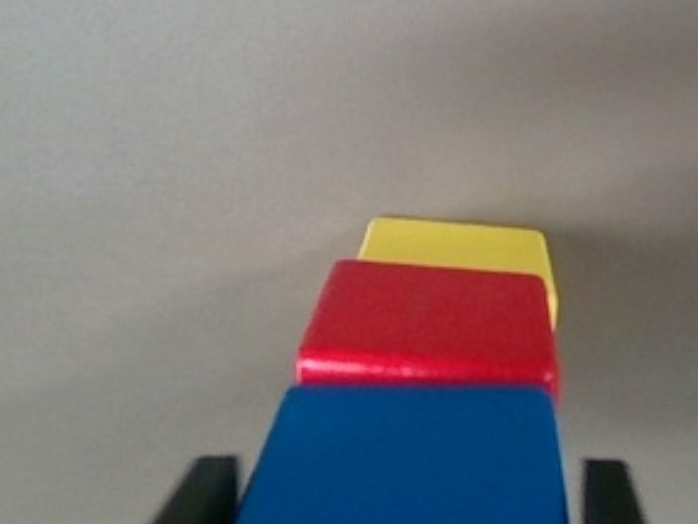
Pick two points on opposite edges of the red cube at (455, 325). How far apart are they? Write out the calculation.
True size ~ 4.7 cm
Endpoints: (311, 320), (551, 329)
Apparent size = sqrt((551 - 311)**2 + (329 - 320)**2) = 240 px
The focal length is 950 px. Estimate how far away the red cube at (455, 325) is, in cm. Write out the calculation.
Distance from the camera = focal length * true size / apparent size = 950 * 4.7 / 240 = 18.6 cm
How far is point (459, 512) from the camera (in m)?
0.134
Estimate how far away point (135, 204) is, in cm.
26.6
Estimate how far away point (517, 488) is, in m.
0.140
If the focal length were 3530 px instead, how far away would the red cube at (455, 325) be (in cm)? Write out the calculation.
Distance from the camera = focal length * true size / apparent size = 3530 * 4.7 / 240 = 69.1 cm
